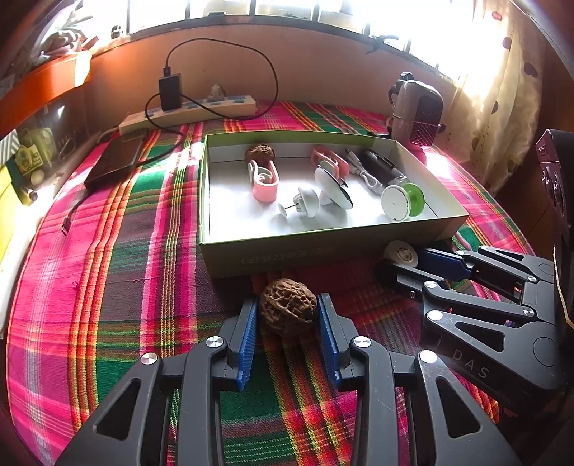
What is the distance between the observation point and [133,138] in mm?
251

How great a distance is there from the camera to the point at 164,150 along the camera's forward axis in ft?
0.796

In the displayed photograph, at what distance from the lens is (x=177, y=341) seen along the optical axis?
0.107 m

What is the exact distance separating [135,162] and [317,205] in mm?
218

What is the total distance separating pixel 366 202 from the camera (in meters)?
0.203

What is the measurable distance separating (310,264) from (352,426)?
106 mm

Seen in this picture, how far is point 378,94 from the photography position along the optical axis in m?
0.459

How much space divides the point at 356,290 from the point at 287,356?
6.3cm

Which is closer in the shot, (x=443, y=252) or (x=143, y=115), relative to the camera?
(x=443, y=252)

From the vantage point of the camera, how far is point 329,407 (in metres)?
0.092

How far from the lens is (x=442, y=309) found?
3.42 inches

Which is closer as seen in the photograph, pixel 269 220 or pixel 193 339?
pixel 193 339

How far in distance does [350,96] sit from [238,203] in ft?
1.594

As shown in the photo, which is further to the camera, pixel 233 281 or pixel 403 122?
pixel 403 122

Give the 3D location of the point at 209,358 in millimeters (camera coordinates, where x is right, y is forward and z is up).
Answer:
(-28, 68, -41)

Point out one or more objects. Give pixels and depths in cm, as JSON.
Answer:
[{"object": "plaid cloth", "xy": [125, 287], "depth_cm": 12.1}, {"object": "power strip", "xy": [190, 110], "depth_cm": 29.8}, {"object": "dark phone", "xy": [117, 161], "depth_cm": 20.1}, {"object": "brown walnut", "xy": [287, 306], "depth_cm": 10.4}, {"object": "green-sided box", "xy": [287, 252], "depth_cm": 12.8}]

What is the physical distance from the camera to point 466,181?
1.025 ft

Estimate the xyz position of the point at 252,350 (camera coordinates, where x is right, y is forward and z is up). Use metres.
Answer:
(-0.015, 0.090, -0.047)
